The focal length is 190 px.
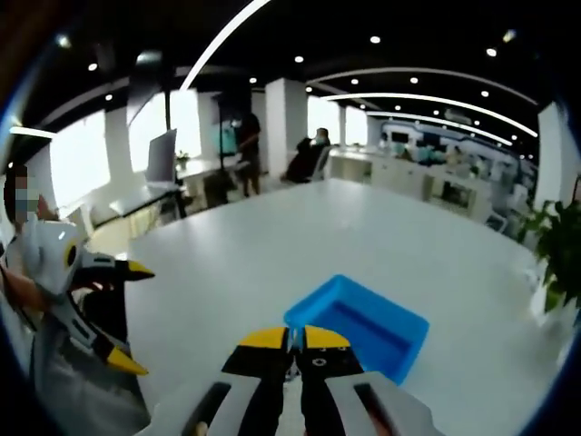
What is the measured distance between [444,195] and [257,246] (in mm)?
4790

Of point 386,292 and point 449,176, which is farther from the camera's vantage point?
point 449,176

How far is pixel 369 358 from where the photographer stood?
0.207 metres

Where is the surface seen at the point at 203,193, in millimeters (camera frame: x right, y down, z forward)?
(-1282, -532, 2522)

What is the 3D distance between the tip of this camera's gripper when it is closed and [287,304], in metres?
0.197

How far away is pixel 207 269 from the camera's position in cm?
39.5

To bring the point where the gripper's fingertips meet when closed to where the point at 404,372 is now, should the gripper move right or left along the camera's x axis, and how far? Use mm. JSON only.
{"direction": "right", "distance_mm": 118}

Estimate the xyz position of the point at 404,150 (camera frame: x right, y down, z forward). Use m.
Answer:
(2.967, -2.137, 4.138)

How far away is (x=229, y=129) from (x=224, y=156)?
0.266 m

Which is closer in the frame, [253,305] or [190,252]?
[253,305]

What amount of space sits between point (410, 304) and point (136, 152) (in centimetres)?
426.5

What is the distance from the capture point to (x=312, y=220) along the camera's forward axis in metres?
0.611

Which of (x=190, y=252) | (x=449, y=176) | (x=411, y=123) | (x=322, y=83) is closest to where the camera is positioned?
(x=190, y=252)

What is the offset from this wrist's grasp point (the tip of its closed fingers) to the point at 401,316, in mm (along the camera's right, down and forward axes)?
(151, 61, 96)

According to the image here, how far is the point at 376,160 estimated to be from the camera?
2396 mm

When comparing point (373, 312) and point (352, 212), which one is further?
point (352, 212)

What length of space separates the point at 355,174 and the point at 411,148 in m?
2.458

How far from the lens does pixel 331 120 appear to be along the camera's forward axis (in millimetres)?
4820

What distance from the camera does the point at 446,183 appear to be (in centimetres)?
331.9

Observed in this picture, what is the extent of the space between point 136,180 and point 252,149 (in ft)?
8.487

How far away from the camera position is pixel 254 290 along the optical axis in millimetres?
343

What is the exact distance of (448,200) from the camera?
327.6cm

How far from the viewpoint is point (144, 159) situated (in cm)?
273.0

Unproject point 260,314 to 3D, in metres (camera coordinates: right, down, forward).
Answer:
(-0.052, 0.138, 0.291)

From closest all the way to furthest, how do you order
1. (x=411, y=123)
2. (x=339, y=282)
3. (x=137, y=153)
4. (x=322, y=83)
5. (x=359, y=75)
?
1. (x=339, y=282)
2. (x=137, y=153)
3. (x=359, y=75)
4. (x=322, y=83)
5. (x=411, y=123)

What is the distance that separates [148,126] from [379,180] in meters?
4.232

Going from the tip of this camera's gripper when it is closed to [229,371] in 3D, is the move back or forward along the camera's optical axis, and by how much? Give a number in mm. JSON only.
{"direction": "back", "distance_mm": 71}
